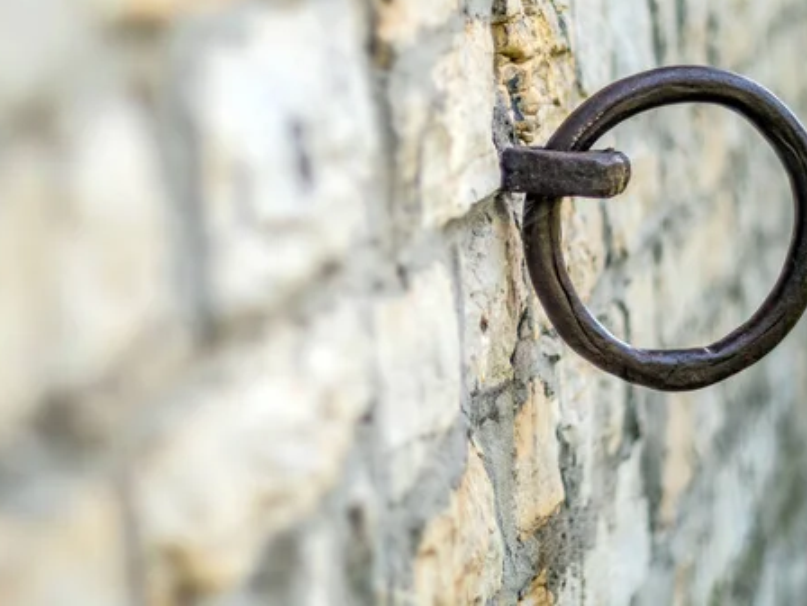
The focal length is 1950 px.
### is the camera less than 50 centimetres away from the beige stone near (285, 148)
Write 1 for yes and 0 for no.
0

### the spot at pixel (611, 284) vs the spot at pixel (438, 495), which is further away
The spot at pixel (611, 284)

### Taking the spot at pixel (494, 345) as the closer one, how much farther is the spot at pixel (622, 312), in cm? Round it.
22 centimetres

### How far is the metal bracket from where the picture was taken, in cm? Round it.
96 centimetres

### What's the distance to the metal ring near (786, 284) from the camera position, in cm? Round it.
99 centimetres

